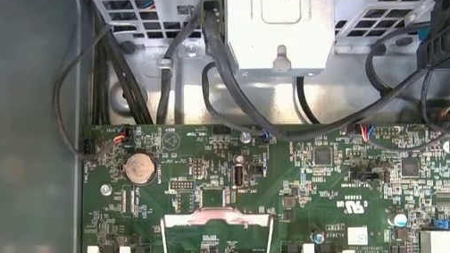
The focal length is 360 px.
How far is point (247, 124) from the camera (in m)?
0.24
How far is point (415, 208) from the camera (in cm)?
23.4
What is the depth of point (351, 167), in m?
0.24
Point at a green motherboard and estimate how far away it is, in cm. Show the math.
Location: (347, 206)
Endpoints: (82, 241), (439, 249)
Size in pixels = sqrt((439 - 82)^2 + (249 - 241)^2) = 357 px
Physical size: about 23.1 cm
Depth = focal length * physical size / size in pixels = 360 * 23.1 / 357 = 23.3 cm
